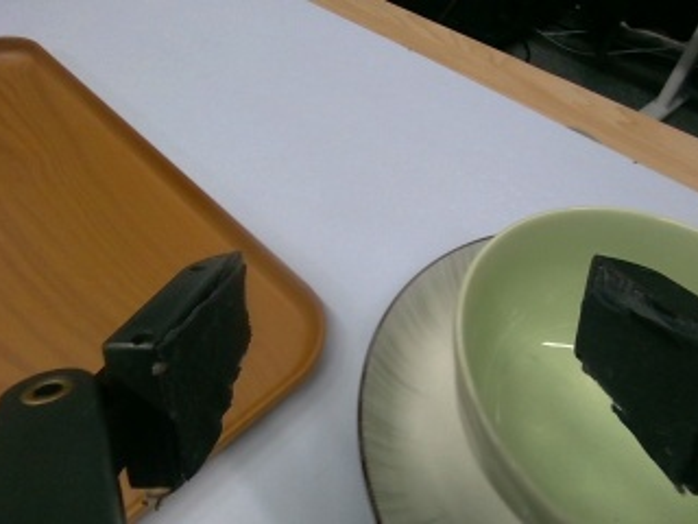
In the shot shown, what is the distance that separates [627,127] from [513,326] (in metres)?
0.275

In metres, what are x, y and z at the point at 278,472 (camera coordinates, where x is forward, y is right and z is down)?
(0.180, -0.027, 0.079)

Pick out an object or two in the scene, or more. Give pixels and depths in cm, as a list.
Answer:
- green bowl (539, 370): 19.2 cm

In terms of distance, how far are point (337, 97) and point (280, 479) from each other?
266 millimetres

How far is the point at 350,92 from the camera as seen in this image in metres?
0.354

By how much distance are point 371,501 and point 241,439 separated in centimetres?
6.1

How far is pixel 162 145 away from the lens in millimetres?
309

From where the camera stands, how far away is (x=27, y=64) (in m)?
0.367

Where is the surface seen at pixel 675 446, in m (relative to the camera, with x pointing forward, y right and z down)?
(0.070, 0.050, 0.028)

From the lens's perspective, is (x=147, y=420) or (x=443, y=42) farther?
(x=443, y=42)

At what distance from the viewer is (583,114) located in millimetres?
378

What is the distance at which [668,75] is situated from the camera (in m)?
1.562

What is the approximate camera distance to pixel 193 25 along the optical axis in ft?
1.393

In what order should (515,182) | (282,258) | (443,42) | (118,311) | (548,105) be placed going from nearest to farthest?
(118,311) → (282,258) → (515,182) → (548,105) → (443,42)

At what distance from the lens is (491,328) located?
0.176 m

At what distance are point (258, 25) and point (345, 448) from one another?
0.381 metres

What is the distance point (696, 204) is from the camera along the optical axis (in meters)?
0.280

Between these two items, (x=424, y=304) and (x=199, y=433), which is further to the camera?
(x=424, y=304)
